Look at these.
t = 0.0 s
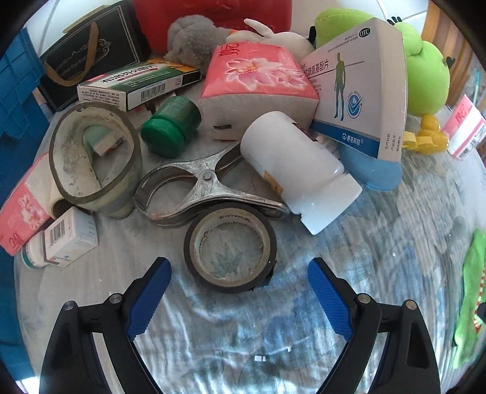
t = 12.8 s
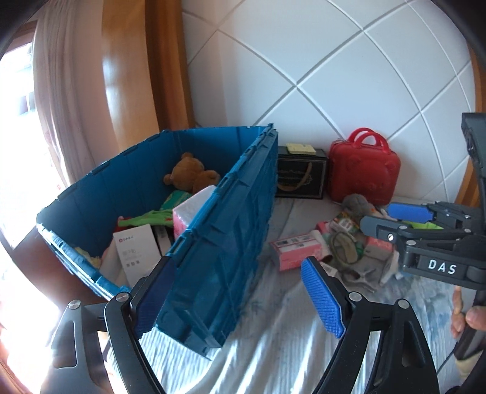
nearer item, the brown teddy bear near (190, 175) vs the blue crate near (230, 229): the blue crate
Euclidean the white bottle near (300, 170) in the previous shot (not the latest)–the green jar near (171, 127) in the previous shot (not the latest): 10.2 centimeters
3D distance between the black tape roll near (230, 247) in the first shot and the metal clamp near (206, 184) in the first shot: 4.4 centimeters
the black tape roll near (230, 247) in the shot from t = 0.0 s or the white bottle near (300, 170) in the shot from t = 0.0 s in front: the white bottle
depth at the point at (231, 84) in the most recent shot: 64.8 centimeters
